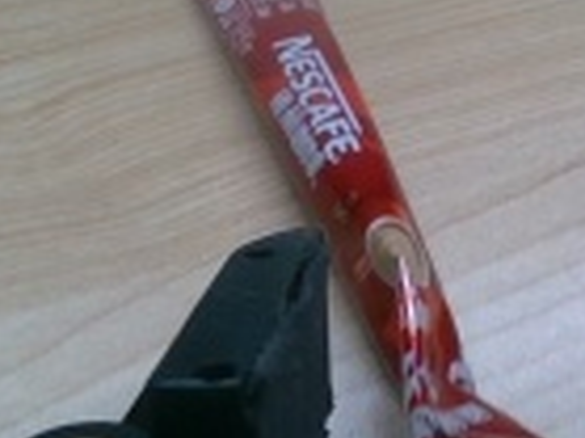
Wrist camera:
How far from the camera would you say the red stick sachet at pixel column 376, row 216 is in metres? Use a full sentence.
From where the picture was taken, the red stick sachet at pixel column 376, row 216 is about 0.162 meters away.
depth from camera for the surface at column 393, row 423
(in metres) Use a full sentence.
From the viewpoint of this photo, the surface at column 393, row 423 is 0.149 meters away.
